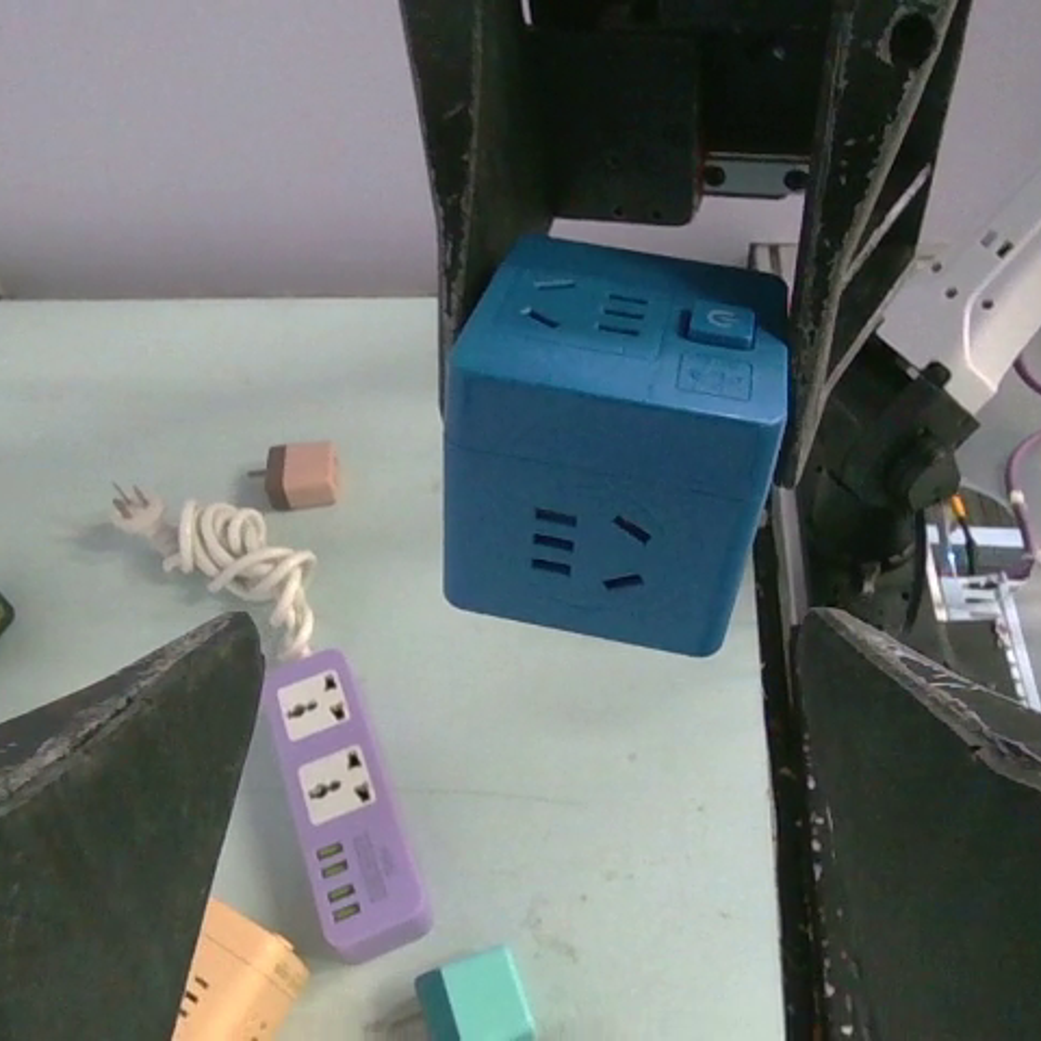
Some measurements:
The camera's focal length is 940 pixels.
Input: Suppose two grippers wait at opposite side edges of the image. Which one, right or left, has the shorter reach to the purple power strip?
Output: left
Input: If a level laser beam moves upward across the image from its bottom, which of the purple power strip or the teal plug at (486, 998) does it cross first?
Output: the teal plug
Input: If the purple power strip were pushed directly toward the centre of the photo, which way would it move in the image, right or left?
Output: right
